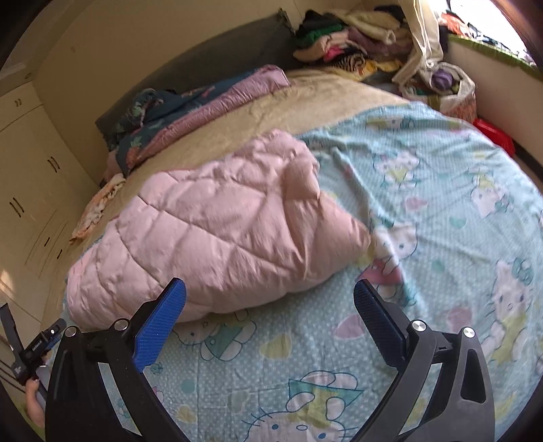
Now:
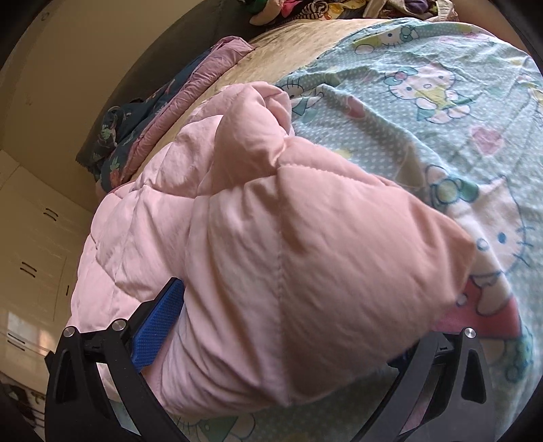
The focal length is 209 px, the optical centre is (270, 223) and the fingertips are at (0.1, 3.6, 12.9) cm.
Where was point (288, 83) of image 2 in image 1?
[313, 139]
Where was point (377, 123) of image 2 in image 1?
[357, 184]
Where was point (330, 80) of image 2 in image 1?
[341, 146]
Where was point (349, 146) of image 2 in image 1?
[338, 192]
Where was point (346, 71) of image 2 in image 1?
[353, 143]
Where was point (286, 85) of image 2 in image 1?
[311, 140]
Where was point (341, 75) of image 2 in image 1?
[348, 145]
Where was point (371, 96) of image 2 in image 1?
[361, 166]
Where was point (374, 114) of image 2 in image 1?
[357, 178]
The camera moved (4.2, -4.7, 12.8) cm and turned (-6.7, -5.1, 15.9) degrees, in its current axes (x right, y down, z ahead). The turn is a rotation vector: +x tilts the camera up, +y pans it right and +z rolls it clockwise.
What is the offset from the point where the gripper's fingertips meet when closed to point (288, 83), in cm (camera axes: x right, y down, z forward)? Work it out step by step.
Match in image 1: (313, 139)
Lens distortion: significant, but it mostly cancels in the depth
Corrected for the turn = (313, 139) rotated by (6.7, 5.1, -15.9) degrees = (305, 95)
Parallax in x = 305 - 288 = 17 px
Pixels from centre = 305 - 270 = 35 px
Depth = (focal length × move right - pixels from centre × move ahead) / parallax = (209 × 4.2 - 35 × 12.8) / 17 = (877.8 - 448) / 17 = 429.8 / 17 = 25.3 cm
Right of the camera ≈ 2.6 cm
Down from the camera ≈ -20.2 cm
Offset = (right, down, depth) - fingertips = (2.6, -20.2, 25.3) - (0.1, 3.6, 12.9) = (2.5, -23.8, 12.4) cm
Between the fingers? no
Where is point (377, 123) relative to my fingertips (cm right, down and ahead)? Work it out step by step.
Match in image 1: (357, 184)
Lens distortion: too large to triangulate
Estimated depth ≈ 13.6 cm
Right of the camera ≈ 8.5 cm
Down from the camera ≈ -7.9 cm
Offset = (right, down, depth) - fingertips = (8.5, -7.9, 13.6) - (0.1, 3.6, 12.9) = (8.4, -11.5, 0.7) cm
Between the fingers? no
